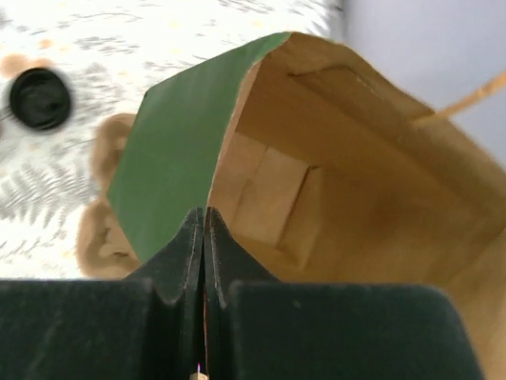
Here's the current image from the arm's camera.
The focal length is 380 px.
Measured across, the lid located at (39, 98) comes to 92 millimeters.
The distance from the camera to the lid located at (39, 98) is 533 millimeters.
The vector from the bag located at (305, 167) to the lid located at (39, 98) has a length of 391 millimeters.
